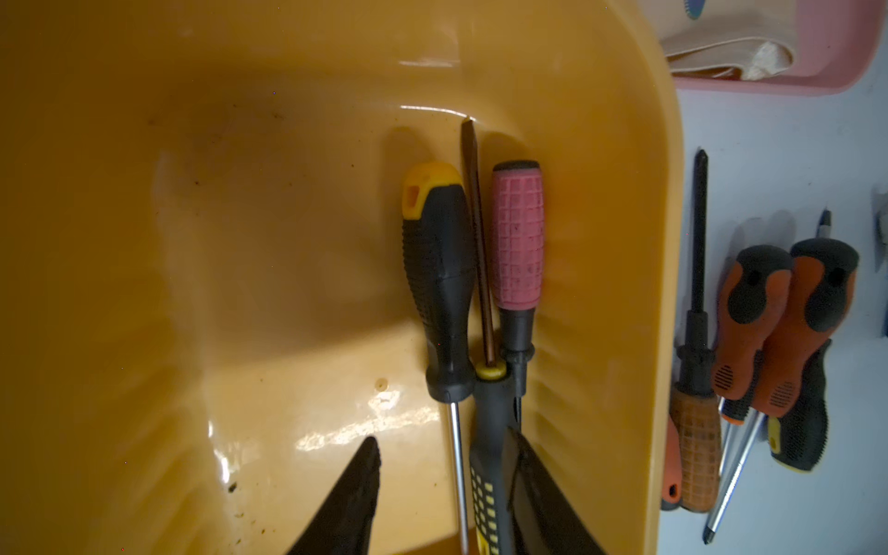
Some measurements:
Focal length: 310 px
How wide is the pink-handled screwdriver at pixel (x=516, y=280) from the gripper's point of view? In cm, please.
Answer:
1.8cm.
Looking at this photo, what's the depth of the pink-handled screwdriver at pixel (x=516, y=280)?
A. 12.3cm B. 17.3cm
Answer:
A. 12.3cm
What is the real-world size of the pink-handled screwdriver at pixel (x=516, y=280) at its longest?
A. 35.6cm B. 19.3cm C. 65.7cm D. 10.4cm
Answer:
D. 10.4cm
